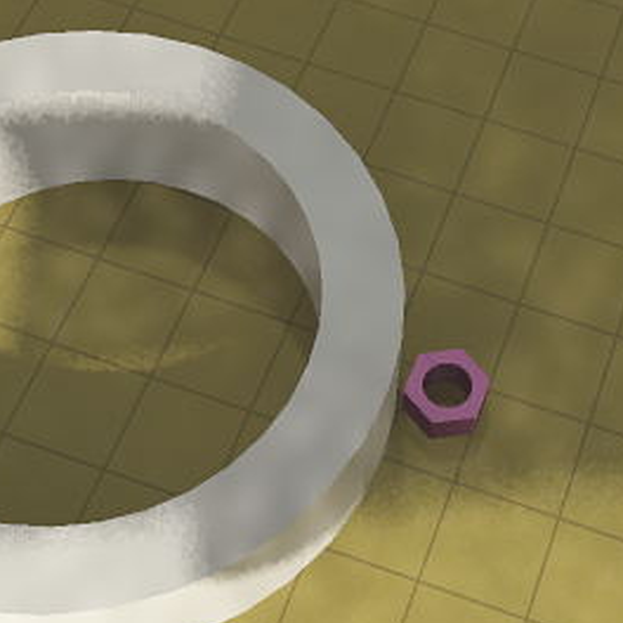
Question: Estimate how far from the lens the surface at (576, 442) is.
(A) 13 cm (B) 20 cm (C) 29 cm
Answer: (B) 20 cm

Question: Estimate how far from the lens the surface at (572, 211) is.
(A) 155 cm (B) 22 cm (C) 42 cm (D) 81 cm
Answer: (B) 22 cm

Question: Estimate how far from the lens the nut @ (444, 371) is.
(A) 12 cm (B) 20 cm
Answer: (B) 20 cm

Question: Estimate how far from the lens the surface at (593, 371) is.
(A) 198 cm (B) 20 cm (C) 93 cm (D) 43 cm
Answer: (B) 20 cm

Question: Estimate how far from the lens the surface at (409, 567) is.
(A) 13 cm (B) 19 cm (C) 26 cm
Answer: (B) 19 cm

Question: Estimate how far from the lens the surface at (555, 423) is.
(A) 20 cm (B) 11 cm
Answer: (A) 20 cm

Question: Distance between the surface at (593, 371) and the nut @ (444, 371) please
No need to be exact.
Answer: 3 cm

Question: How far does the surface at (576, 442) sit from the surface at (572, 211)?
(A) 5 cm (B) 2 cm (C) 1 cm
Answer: (A) 5 cm

